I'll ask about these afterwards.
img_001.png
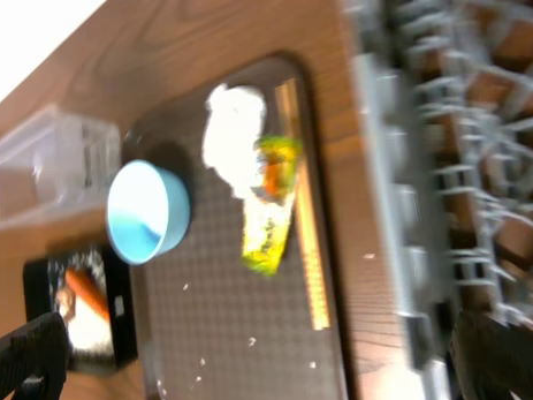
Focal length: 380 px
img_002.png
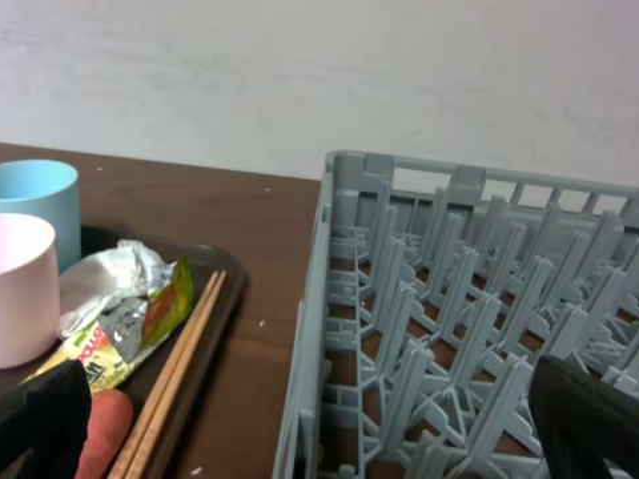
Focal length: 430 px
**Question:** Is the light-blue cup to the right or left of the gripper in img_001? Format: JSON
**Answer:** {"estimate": "left"}

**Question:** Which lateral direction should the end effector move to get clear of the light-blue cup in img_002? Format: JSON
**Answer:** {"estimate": "right"}

